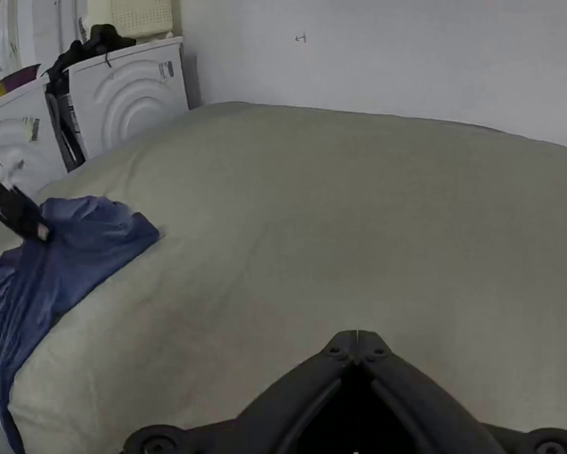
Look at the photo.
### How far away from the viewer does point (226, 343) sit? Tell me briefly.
Somewhere near 273 millimeters.

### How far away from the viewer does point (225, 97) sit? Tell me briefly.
Somewhere near 1315 millimeters.

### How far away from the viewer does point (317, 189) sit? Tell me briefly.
Somewhere near 485 millimeters.

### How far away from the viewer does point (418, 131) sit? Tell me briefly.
Somewhere near 704 millimeters.

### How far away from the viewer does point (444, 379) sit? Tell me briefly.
Somewhere near 197 millimeters.

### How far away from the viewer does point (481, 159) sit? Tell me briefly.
Somewhere near 518 millimeters.

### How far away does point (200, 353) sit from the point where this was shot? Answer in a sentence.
I'd estimate 267 millimeters.

